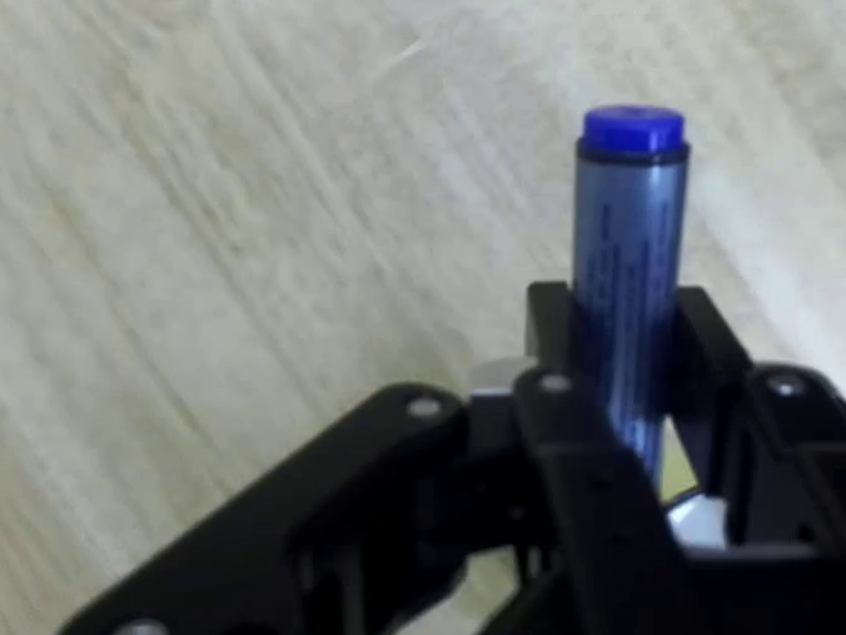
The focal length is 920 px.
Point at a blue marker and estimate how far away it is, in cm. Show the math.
Pixel: (633, 152)
Edge pixels: (572, 286), (674, 295)
Size in pixels = √((674 - 572)² + (295 - 286)²) = 102 px
Real size ≈ 1.7 cm
Depth = focal length · real size / size in pixels = 920 · 1.7 / 102 = 15.3 cm
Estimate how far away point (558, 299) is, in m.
0.158
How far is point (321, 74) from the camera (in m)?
0.341
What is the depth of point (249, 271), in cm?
33.8
